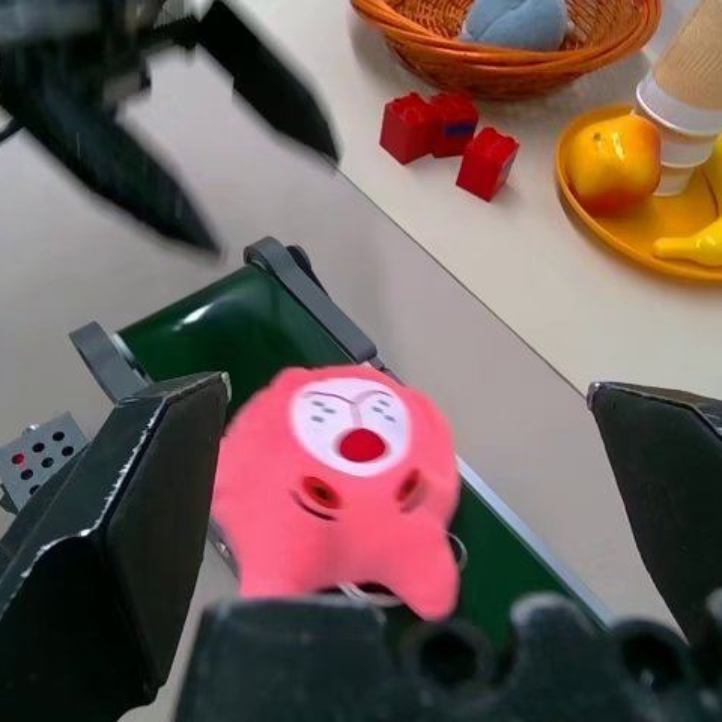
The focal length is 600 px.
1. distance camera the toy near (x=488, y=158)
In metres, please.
Roughly 0.430 m from the viewpoint.
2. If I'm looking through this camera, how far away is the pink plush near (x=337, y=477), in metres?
0.208 m.
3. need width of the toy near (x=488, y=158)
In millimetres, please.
35 mm or so.
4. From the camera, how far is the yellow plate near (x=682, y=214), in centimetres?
I'd say 46.4 cm.
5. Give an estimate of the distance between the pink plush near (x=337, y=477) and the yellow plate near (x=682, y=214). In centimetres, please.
About 39.2 cm.
